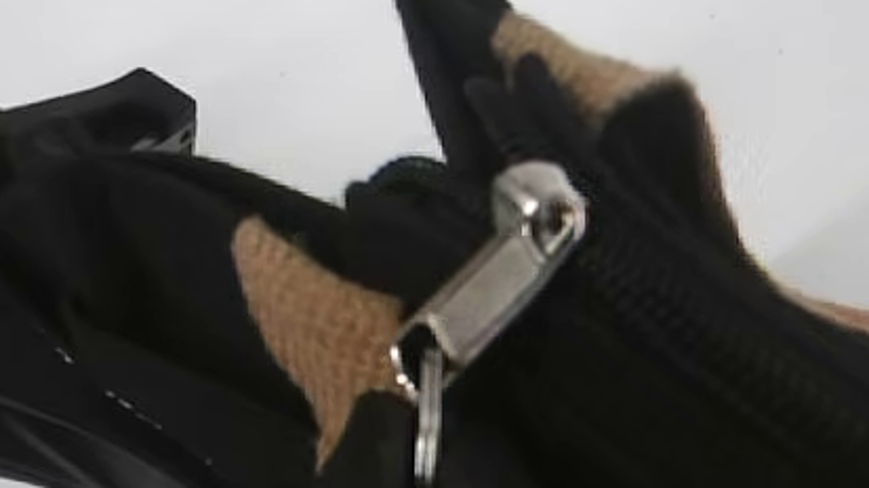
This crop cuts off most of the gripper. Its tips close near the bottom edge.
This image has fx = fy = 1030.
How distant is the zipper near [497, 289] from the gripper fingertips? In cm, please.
About 3.0 cm.
